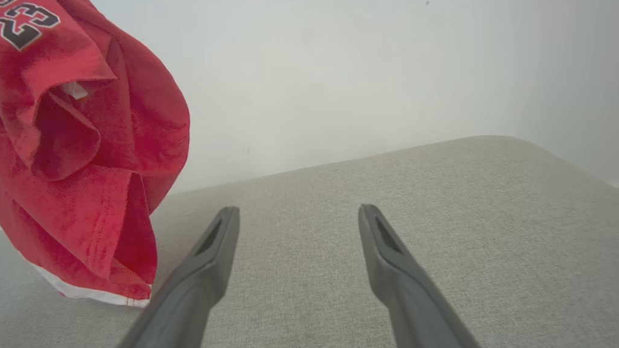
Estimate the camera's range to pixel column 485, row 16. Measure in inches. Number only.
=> 21.3
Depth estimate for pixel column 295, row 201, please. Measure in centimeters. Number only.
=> 38.3
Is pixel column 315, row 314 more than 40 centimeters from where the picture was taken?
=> Nope
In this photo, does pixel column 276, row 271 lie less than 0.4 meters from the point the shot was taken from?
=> Yep
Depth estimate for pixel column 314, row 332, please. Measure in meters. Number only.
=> 0.216
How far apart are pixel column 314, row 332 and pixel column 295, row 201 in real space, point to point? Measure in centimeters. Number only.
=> 19.0
